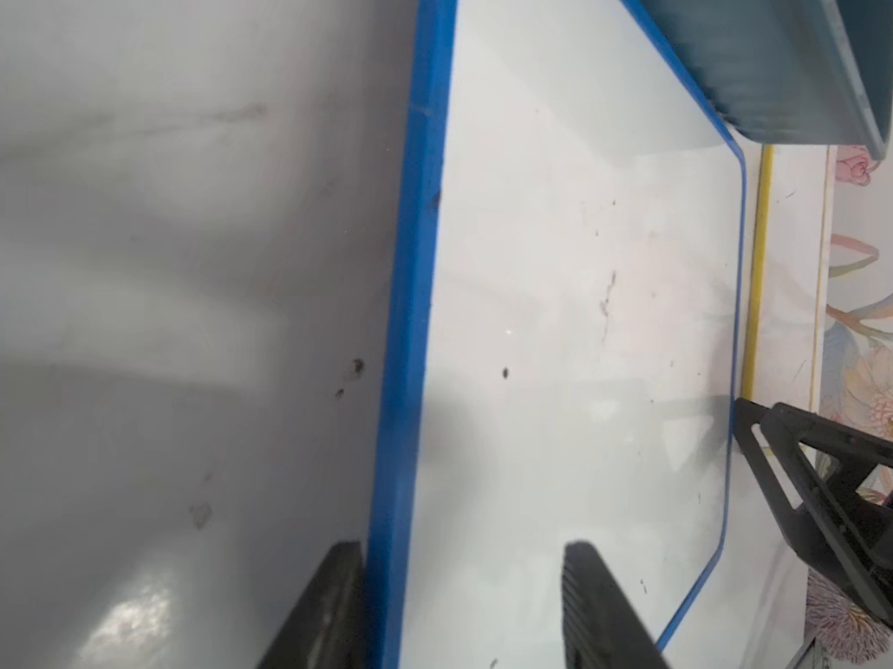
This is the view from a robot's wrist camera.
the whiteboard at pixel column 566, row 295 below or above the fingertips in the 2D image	Above.
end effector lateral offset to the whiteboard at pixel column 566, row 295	Right by 2.6 cm.
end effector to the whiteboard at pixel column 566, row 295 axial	7.2 cm.
